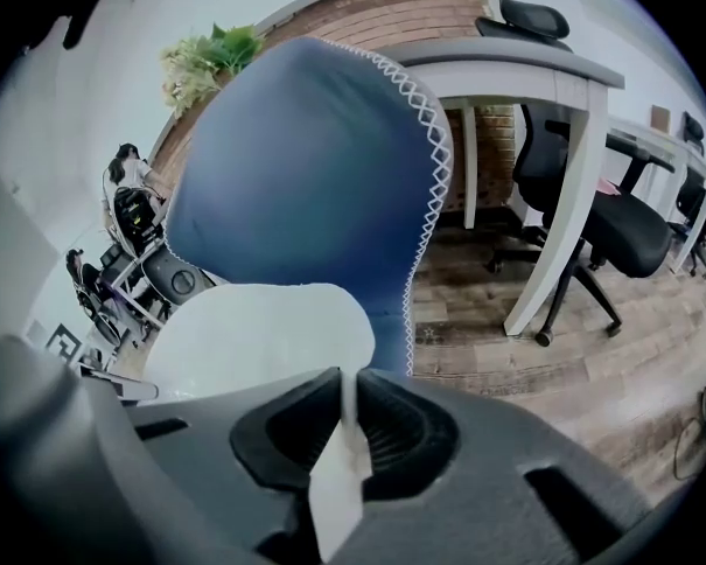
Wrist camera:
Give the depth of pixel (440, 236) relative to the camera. 996 millimetres.
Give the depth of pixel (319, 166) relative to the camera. 143 millimetres.
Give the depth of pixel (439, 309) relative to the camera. 690 millimetres.
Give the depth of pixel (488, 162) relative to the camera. 705 millimetres.
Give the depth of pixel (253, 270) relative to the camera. 277 millimetres.
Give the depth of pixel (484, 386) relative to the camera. 443 millimetres.
